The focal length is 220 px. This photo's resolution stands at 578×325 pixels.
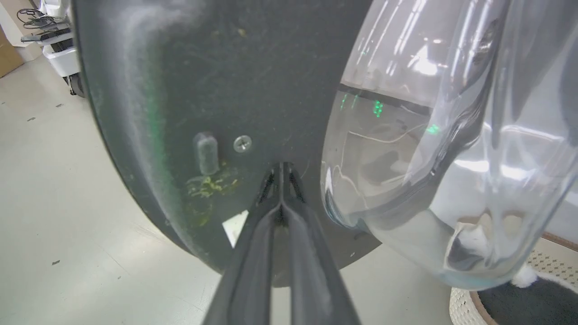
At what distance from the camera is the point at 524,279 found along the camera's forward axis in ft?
1.202

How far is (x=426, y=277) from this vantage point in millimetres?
510

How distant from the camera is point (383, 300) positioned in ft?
1.603

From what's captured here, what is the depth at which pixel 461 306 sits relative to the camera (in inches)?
16.26

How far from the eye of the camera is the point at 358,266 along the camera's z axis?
21.85 inches

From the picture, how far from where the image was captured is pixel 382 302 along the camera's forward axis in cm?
48.7

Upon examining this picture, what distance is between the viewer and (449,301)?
46.4 centimetres

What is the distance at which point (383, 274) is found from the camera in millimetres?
529

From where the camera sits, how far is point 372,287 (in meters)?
0.512
